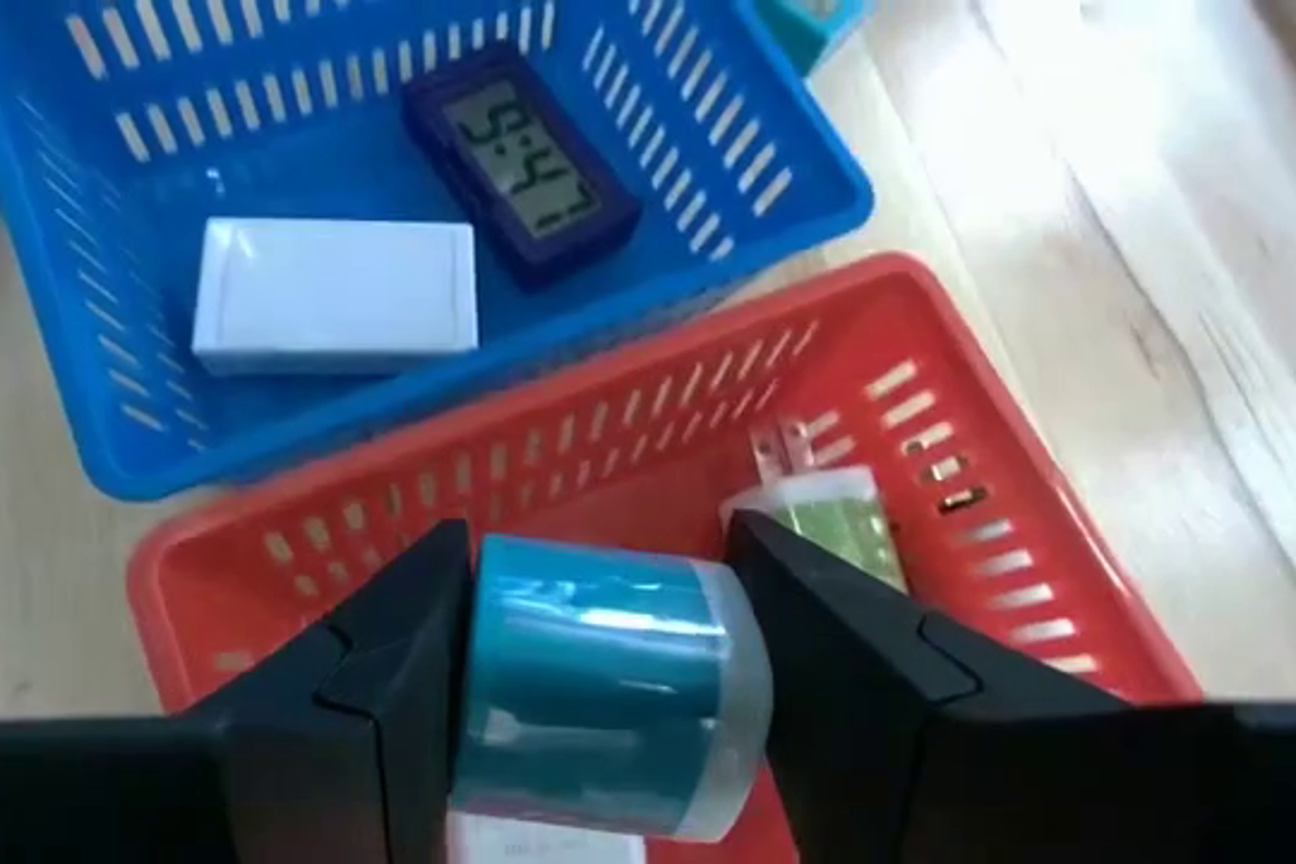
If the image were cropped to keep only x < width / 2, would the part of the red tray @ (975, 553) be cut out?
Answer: yes
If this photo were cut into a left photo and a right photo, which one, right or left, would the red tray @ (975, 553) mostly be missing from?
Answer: left
